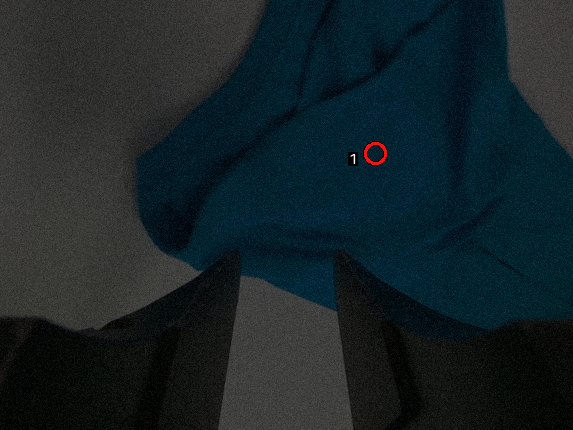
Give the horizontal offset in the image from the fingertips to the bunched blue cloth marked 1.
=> right: 2.4 inches
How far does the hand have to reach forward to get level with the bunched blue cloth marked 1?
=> 3.7 inches
